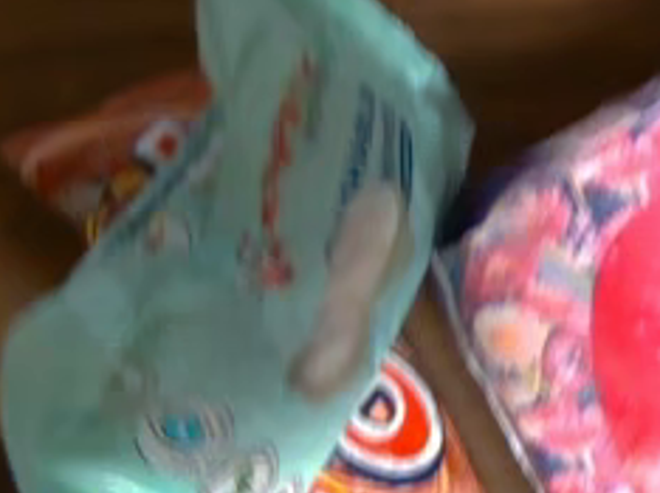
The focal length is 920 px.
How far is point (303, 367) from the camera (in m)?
0.15
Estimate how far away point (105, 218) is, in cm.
18.1
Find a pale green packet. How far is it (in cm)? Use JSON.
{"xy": [193, 362], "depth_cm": 14.6}
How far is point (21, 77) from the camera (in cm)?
19.3
